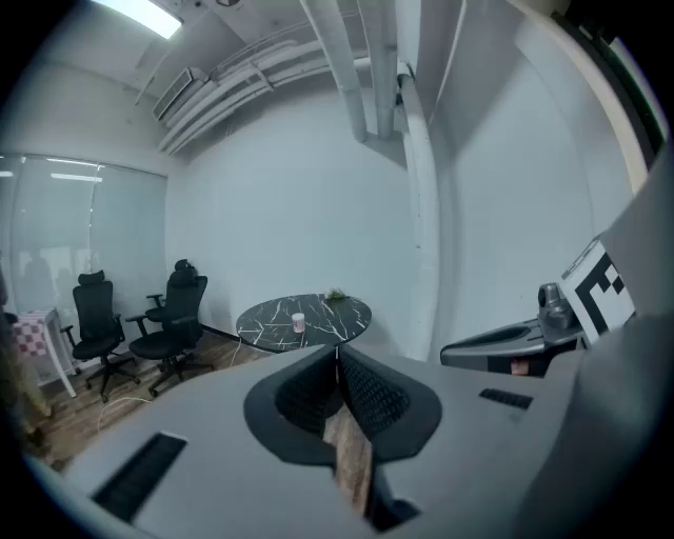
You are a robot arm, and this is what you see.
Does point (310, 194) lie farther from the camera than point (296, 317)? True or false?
True.
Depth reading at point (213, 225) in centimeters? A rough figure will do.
170
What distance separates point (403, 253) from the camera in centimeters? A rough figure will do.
116
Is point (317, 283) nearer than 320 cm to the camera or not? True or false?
True.
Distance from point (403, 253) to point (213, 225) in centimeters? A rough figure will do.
219
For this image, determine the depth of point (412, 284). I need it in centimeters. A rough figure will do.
116
